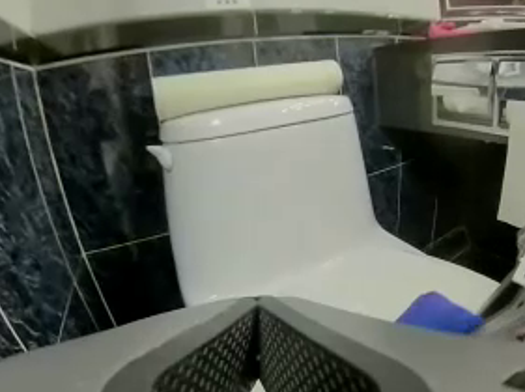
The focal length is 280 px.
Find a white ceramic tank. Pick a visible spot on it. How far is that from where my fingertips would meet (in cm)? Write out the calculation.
Where the fingertips would meet: at (275, 286), depth ≈ 11.0 cm
White ceramic tank: at (268, 191), depth ≈ 45.4 cm
Ahead = object depth − fingertip depth = 45.4 − 11.0 = 34.4 cm
Right of the fingertips ≈ 1.1 cm
Down from the fingertips ≈ 0.2 cm
Straight-line distance = √(ahead² + right² + down²) = √(34.4² + 1.1² + 0.2²) = 34.4 cm
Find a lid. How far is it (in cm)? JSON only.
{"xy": [227, 122], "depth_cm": 42.9}
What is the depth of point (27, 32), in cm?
41.3
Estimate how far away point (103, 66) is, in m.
0.500
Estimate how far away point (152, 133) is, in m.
0.563
